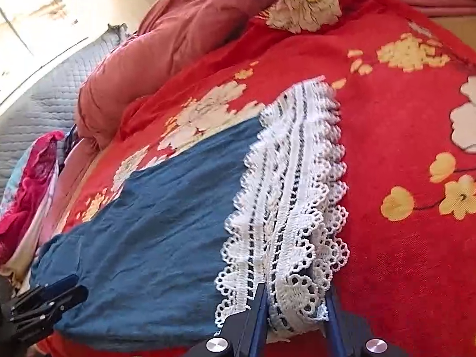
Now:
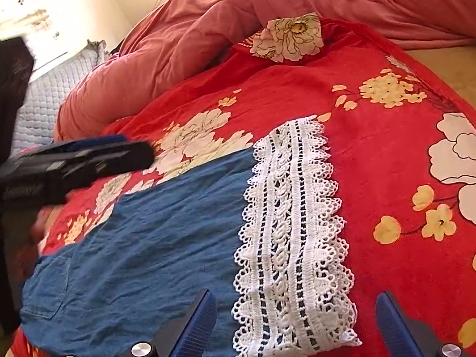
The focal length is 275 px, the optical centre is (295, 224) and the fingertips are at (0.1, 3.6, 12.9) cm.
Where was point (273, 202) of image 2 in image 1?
[272, 167]
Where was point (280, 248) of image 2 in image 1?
[271, 216]
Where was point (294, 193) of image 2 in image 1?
[291, 156]
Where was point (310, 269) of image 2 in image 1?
[291, 237]
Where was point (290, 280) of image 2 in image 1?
[270, 251]
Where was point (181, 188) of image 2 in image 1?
[187, 160]
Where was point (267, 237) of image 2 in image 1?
[261, 204]
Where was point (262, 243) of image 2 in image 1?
[255, 211]
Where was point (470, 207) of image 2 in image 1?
out of view
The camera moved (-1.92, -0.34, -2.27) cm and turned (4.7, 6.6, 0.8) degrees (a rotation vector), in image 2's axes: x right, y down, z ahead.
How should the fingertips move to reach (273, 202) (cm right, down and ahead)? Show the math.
In image 1: (272, 167)
Lens distortion: small
With the camera's turn undone = (272, 167) rotated by (-4.7, -6.6, -0.8) degrees = (240, 190)
Shift in x = 240 - 273 = -33 px
Pixels from centre = 240 - 295 = -55 px
Depth = (focal length × move right - pixels from centre × move ahead) / shift = (275 × (-1.92) - (-55) × (-2.27)) / (-33) = (-528 - 124.85) / (-33) = -652.85 / (-33) = 19.8 cm
Right of the camera = (x - centre x) × depth / focal length = (273 - 295) × 19.8 / 275 = -1.6 cm
Down from the camera = (y - centre y) × depth / focal length = (202 - 224) × 19.8 / 275 = -1.6 cm
Offset = (right, down, depth) - fingertips = (-1.6, -1.6, 19.8) - (0.1, 3.6, 12.9) = (-1.7, -5.2, 6.9) cm
Is that point where the fingertips would close? no
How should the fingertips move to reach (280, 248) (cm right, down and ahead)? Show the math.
In image 1: (271, 216)
Lens distortion: small
With the camera's turn undone = (271, 216) rotated by (-4.7, -6.6, -0.8) degrees = (239, 239)
Shift in x = 239 - 280 = -41 px
Pixels from centre = 239 - 295 = -56 px
Depth = (focal length × move right - pixels from centre × move ahead) / shift = (275 × (-1.92) - (-56) × (-2.27)) / (-41) = (-528 - 127.12) / (-41) = -655.12 / (-41) = 16.0 cm
Right of the camera = (x - centre x) × depth / focal length = (280 - 295) × 16.0 / 275 = -0.9 cm
Down from the camera = (y - centre y) × depth / focal length = (248 - 224) × 16.0 / 275 = 1.4 cm
Offset = (right, down, depth) - fingertips = (-0.9, 1.4, 16.0) - (0.1, 3.6, 12.9) = (-1.0, -2.2, 3.1) cm
Is that point where the fingertips would close? no
